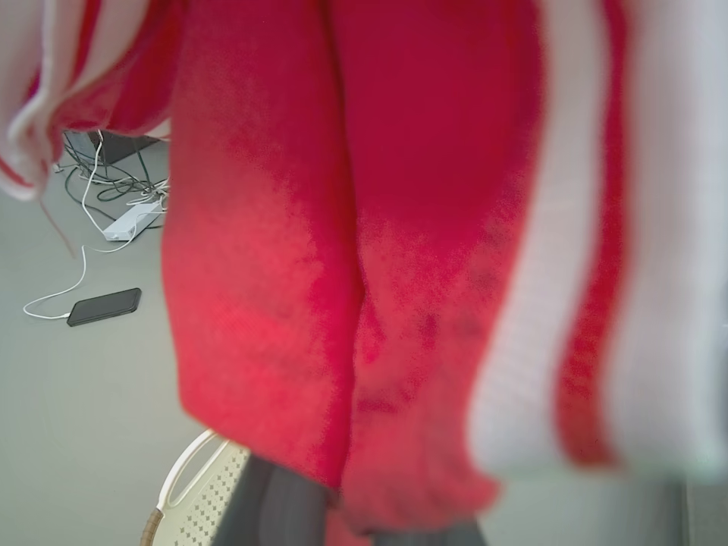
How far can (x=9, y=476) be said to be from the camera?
1.838ft

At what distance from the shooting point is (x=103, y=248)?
3.513 feet

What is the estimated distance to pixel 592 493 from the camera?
1.607 feet

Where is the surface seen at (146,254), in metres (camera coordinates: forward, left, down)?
(1.028, 0.618, -0.053)

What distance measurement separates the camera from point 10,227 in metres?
1.248

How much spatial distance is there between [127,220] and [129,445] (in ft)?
2.653

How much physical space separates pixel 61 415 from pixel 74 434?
0.215 feet

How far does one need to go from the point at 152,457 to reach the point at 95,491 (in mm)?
91

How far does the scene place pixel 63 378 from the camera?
2.326ft

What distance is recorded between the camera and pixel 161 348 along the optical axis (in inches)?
29.49

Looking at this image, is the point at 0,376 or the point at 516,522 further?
the point at 0,376

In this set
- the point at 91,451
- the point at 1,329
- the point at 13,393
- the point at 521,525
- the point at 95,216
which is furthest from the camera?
the point at 95,216

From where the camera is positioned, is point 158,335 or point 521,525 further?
point 158,335

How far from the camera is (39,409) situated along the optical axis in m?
0.657

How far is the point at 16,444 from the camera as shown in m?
0.605

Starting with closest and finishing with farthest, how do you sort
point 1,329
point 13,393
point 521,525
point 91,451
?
point 521,525 < point 91,451 < point 13,393 < point 1,329

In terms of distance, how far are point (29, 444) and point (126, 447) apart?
192mm

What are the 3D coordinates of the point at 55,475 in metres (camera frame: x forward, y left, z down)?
(0.559, 0.494, 0.326)

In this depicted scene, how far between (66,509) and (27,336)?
490 mm

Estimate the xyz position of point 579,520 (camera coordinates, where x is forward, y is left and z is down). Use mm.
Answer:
(467, -275, 316)

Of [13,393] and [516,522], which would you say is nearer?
[516,522]

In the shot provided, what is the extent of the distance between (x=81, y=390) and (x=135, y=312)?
0.209 m

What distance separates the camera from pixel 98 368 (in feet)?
2.369
